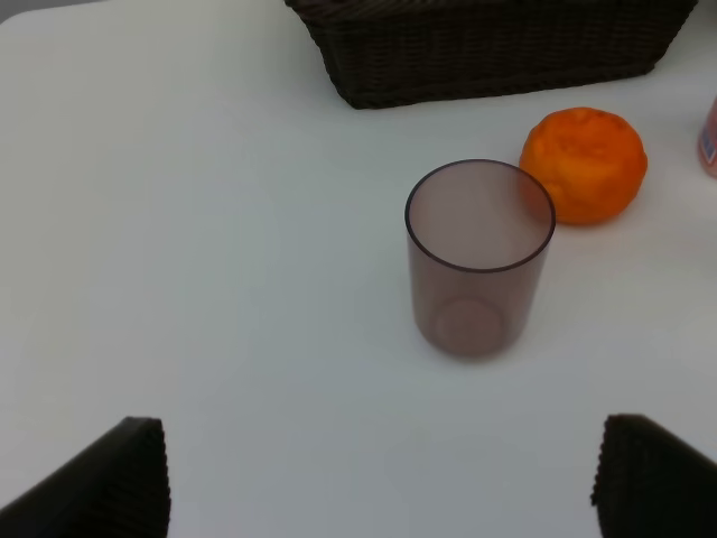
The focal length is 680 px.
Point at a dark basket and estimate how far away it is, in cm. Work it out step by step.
Position in the image: (394, 53)
Opposite edges: (323, 54), (663, 54)
Size in the image = 663 − 323 = 340 px
Physical size ≈ 24.6 cm
Distance = focal length × physical size / size in the image = 680 × 24.6 / 340 = 49.2 cm
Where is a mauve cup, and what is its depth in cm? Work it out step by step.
Position in the image: (478, 215)
Opposite edges: (480, 160), (480, 355)
Size in the image = 355 − 160 = 195 px
Physical size ≈ 10.9 cm
Distance = focal length × physical size / size in the image = 680 × 10.9 / 195 = 38.0 cm
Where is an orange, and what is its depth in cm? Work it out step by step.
Position in the image: (584, 151)
Opposite edges: (553, 113), (621, 211)
Size in the image = √((621 − 553)² + (211 − 113)²) = 119 px
Physical size ≈ 7.4 cm
Distance = focal length × physical size / size in the image = 680 × 7.4 / 119 = 42.3 cm
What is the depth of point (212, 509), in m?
0.36
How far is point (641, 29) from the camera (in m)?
0.47
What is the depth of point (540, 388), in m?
0.38
